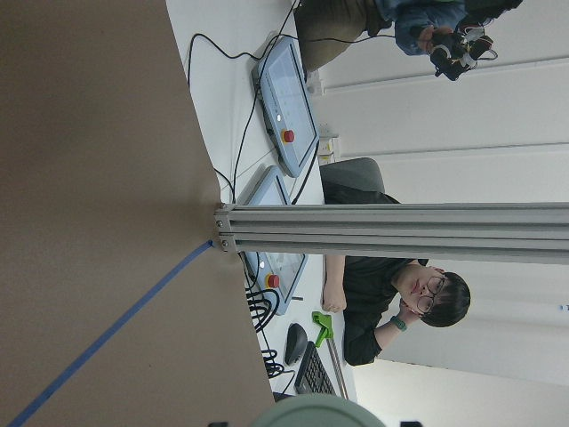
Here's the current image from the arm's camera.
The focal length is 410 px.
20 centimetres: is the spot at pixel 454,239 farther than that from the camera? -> yes
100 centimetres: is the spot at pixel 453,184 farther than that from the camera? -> yes
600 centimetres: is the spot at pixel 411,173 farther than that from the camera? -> no
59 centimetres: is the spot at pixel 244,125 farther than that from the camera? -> yes
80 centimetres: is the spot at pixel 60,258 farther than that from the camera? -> no
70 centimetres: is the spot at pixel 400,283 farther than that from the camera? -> yes
